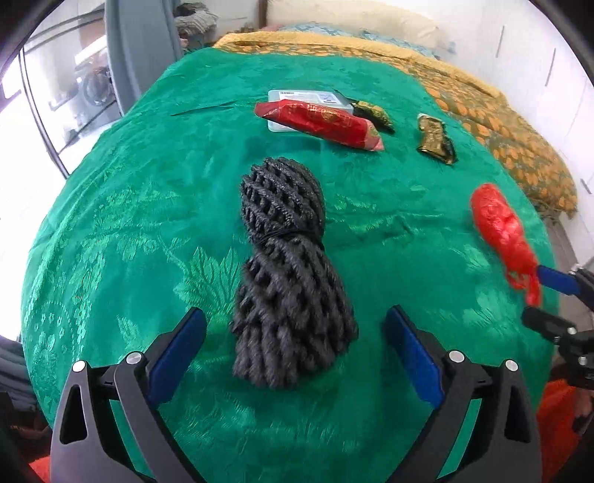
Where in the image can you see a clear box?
(310, 99)

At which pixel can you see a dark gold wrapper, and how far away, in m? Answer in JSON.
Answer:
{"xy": [373, 115], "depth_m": 0.231}

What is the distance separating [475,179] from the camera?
7.98 inches

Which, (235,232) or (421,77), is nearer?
(235,232)

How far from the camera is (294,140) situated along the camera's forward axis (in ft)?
0.695

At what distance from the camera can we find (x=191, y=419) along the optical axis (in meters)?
0.082

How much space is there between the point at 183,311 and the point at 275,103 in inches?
7.07

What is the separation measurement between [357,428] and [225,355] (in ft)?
0.253

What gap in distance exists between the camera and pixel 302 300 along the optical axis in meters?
0.084

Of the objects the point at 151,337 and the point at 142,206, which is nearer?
the point at 151,337

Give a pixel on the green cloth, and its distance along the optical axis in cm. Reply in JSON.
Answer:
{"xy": [111, 223], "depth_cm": 14.9}

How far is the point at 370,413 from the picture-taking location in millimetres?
88

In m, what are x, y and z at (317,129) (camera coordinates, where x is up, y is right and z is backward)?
(0.109, 0.020, -0.187)

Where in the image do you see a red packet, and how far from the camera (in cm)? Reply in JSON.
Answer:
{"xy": [321, 125], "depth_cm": 18.4}

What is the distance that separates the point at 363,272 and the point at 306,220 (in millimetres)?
51

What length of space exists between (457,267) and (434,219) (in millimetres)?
45

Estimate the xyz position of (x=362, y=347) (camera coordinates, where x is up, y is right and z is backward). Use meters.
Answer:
(-0.051, 0.035, -0.107)

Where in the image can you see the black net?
(288, 268)

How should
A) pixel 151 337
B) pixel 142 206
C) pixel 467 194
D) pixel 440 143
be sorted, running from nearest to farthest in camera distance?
pixel 151 337, pixel 142 206, pixel 467 194, pixel 440 143

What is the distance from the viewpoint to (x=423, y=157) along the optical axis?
0.215 metres

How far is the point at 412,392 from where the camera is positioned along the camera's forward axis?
0.092m

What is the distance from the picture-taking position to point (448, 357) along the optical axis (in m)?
0.064
